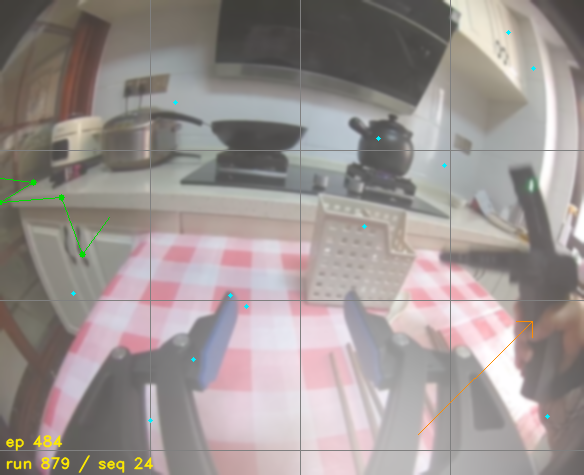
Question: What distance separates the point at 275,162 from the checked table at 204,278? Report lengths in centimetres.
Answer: Taking depth into account, the point at 275,162 and the checked table at 204,278 are 42.4 centimetres apart.

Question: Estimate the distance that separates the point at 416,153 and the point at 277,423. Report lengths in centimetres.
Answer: Between the point at 416,153 and the point at 277,423, the distance is 128.3 centimetres.

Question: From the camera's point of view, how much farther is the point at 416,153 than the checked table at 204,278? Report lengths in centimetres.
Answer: With the checked table at 204,278 set to zero depth, the point at 416,153 sits at 68.3 centimetres.

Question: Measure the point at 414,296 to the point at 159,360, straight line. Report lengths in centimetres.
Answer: The estimated distance from the point at 159,360 to the point at 414,296 is 42.3 centimetres.

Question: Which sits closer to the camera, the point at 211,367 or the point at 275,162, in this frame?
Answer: The point at 211,367 and the point at 275,162 differ in depth, and the closer of them is the point at 211,367.

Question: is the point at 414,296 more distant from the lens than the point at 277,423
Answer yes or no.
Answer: yes

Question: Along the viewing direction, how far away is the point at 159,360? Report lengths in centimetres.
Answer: Measured from the camera, the point at 159,360 is 6.2 centimetres away.

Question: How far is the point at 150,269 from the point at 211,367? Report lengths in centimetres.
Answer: As the crow flies, the point at 150,269 to the point at 211,367 is 33.7 centimetres.

